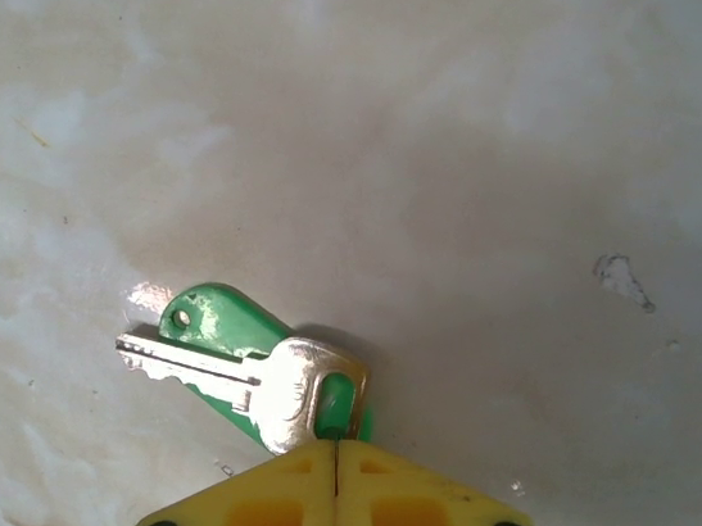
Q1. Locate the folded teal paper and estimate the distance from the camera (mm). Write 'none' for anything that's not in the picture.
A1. none

Q2. I want to know how far the point at (272, 279) is from the camera. I need it in mm. A rough figure will do.
A2. 98

Q3. Between the point at (326, 68) and the point at (253, 354), how far is it in mm? A rough figure will do.
A3. 56

Q4. distance camera the green-tagged key at (252, 371)
I need it in mm. A rough figure will do. Write 'none' for anything that's not in the picture.
A4. 100

